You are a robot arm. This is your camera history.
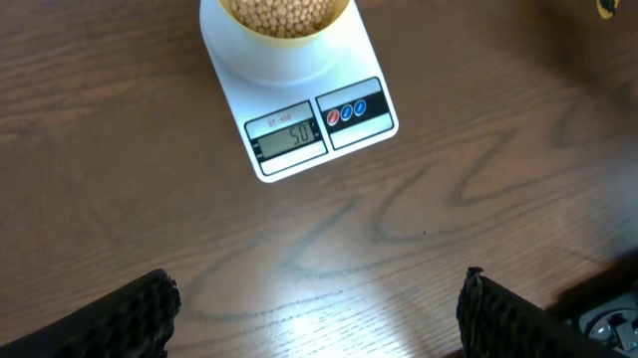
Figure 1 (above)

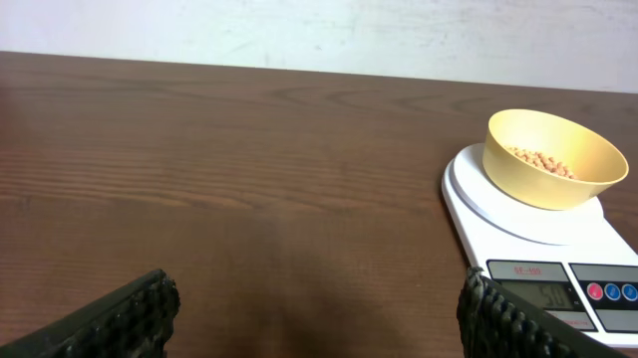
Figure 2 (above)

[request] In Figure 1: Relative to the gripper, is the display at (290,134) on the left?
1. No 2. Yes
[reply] 2
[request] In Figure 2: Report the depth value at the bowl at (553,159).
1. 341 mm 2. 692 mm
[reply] 1
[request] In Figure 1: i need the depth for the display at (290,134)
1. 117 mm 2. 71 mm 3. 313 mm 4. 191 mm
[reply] 3
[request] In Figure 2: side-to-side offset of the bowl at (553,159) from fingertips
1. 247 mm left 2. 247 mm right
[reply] 2
